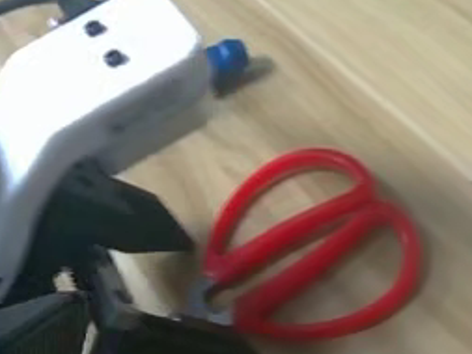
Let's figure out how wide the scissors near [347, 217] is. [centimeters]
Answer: 9.2 cm
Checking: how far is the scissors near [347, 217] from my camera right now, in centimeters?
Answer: 31.3 cm
